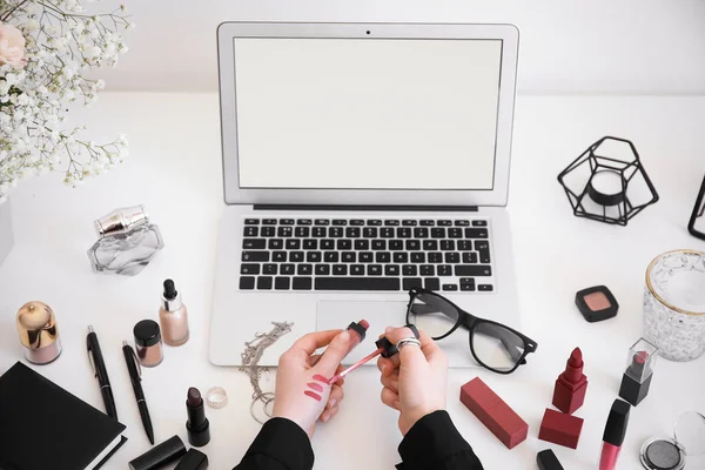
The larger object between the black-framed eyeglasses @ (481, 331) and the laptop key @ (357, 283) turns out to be the black-framed eyeglasses.
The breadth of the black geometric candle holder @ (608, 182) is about 0.4 feet.
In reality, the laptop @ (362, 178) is 1.2 feet wide.
